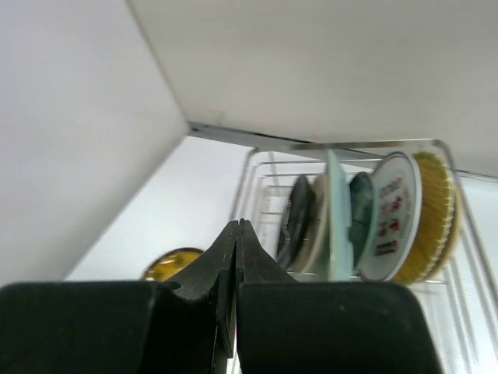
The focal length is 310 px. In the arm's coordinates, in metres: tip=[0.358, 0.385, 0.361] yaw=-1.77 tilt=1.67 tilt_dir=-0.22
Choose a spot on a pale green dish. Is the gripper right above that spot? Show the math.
Pale green dish: pixel (336, 210)
Spot straight below the gripper: below the picture
Offset right in the picture ≈ 0.066 m
Offset up in the picture ≈ 0.140 m
Picture right, in the arm's axes = (cos(yaw), sin(yaw)) = (cos(-1.77), sin(-1.77)) = (-0.198, -0.980)
Picture up, in the arm's axes = (-sin(yaw), cos(yaw)) = (0.980, -0.198)
Move = offset right * picture right + offset up * picture up = 0.066 * (-0.198, -0.980) + 0.140 * (0.980, -0.198) = (0.124, -0.092) m
Goal = tip + move = (0.358, 0.385) + (0.124, -0.092) = (0.482, 0.293) m
Distance to move = sqrt(0.124^2 + (-0.092)^2) = 0.154 m
Lined up (within 0.02 m)? 0.154 >= 0.02, so no
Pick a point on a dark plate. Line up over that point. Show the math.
Dark plate: pixel (299, 222)
Spot straight below the gripper: below the picture
Offset right in the picture ≈ 0.021 m
Offset up in the picture ≈ 0.151 m
Picture right, in the arm's axes = (cos(yaw), sin(yaw)) = (cos(-1.77), sin(-1.77)) = (-0.198, -0.980)
Picture up, in the arm's axes = (-sin(yaw), cos(yaw)) = (0.980, -0.198)
Move = offset right * picture right + offset up * picture up = 0.021 * (-0.198, -0.980) + 0.151 * (0.980, -0.198) = (0.144, -0.050) m
Goal = tip + move = (0.358, 0.385) + (0.144, -0.050) = (0.502, 0.335) m
Distance to move = sqrt(0.144^2 + (-0.050)^2) = 0.152 m
Already lined up (within 0.02 m)? 0.152 >= 0.02, so no
